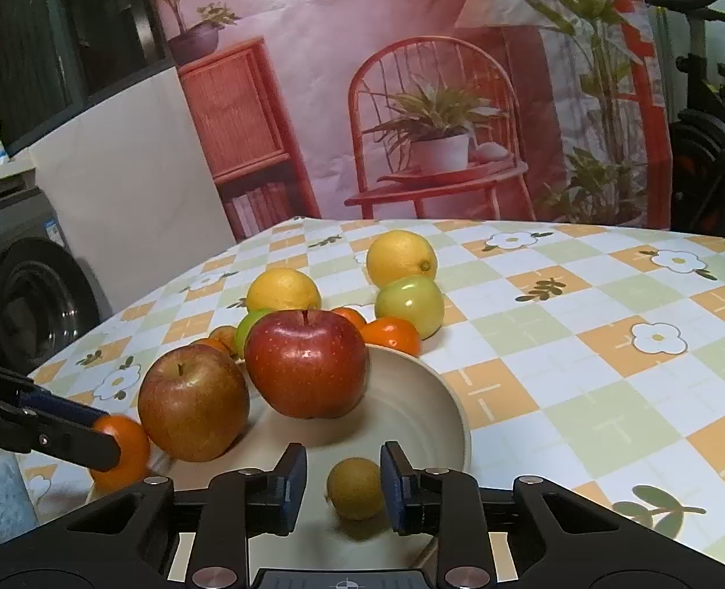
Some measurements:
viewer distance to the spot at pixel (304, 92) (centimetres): 89.7
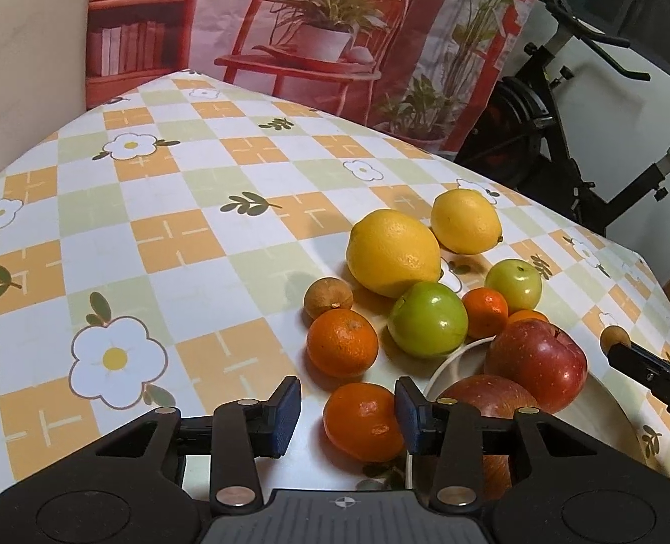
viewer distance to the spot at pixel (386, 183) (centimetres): 38.7
